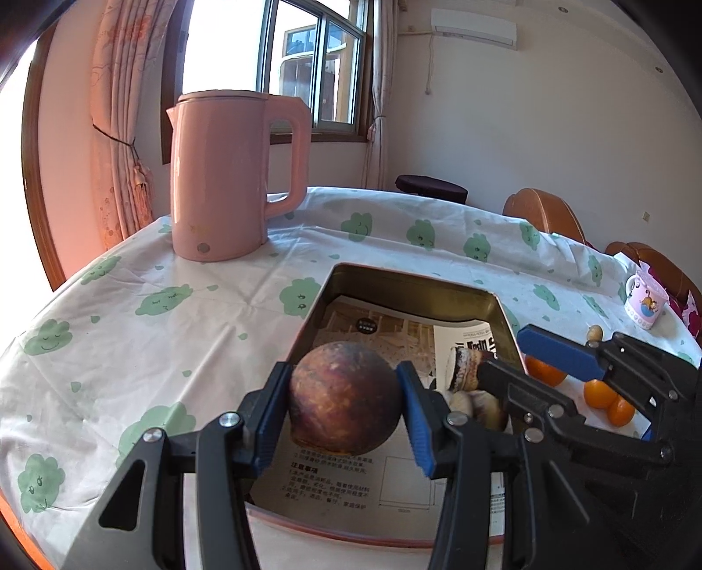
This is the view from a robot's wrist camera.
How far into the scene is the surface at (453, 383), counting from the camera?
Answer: 16.1 centimeters
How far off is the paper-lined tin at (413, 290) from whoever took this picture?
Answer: 23.3 centimeters
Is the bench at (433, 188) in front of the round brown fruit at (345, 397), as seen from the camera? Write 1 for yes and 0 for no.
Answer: 0
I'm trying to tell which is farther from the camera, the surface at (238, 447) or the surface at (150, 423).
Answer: the surface at (150, 423)
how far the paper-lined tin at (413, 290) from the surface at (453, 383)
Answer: 9.8 centimeters
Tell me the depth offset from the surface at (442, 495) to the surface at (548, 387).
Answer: -3.1 centimeters
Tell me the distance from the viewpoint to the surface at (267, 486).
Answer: 11.5 centimeters
